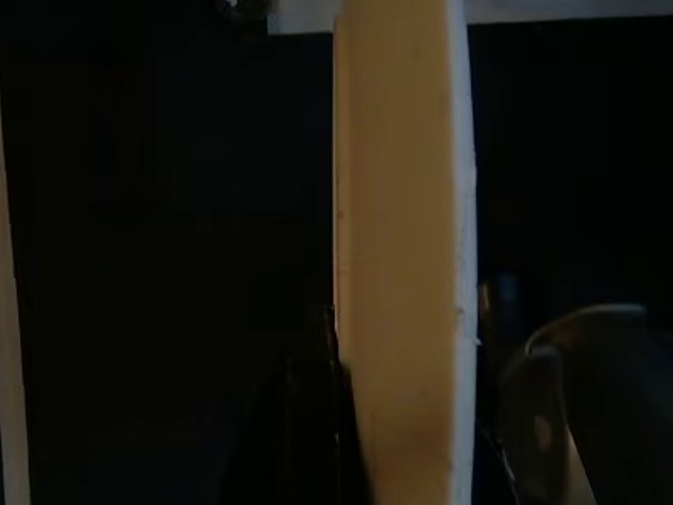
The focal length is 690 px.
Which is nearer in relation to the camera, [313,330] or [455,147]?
[455,147]

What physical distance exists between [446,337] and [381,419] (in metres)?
0.017

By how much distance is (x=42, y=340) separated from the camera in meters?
0.741

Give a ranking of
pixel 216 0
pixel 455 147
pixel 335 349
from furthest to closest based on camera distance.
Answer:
pixel 216 0
pixel 335 349
pixel 455 147

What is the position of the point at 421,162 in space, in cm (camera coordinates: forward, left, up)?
(6.9, -0.9, 0.9)

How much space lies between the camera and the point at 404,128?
2.95 inches

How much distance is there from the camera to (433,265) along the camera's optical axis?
6.5cm

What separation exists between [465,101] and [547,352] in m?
0.306

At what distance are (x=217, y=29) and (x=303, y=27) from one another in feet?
0.289

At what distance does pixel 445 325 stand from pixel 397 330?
1.0cm

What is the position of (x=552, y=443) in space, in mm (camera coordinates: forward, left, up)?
(345, -108, -95)

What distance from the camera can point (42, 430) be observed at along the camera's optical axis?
0.749 metres

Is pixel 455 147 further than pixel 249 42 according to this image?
No

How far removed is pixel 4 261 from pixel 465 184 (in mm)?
779

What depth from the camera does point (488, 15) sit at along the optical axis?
0.672m

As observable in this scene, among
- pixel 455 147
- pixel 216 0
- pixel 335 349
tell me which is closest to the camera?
pixel 455 147

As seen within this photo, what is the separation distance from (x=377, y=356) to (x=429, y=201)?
20 mm

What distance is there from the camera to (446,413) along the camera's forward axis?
0.200 feet

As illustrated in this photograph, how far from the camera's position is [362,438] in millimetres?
79

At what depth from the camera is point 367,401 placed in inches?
3.08

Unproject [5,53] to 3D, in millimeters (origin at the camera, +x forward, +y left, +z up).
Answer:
(722, 358, 216)

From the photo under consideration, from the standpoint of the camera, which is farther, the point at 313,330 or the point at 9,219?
the point at 9,219

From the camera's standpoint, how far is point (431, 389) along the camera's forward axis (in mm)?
64
